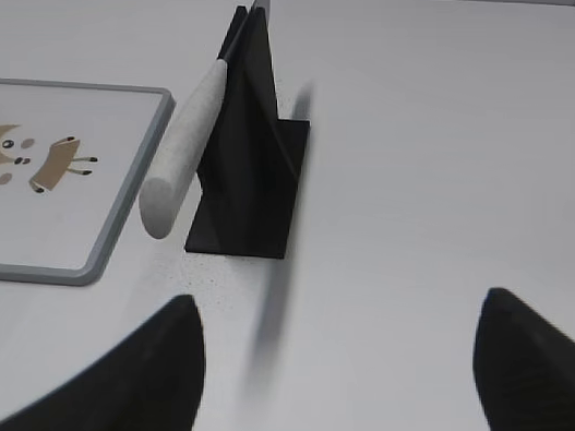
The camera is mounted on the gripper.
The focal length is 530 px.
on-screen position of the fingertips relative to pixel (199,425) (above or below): Above.
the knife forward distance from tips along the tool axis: 18 cm.
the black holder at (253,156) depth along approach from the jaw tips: 29 cm.
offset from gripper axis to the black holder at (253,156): 6 cm left / 5 cm down.
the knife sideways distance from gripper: 8 cm left.
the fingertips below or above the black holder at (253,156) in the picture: Below.
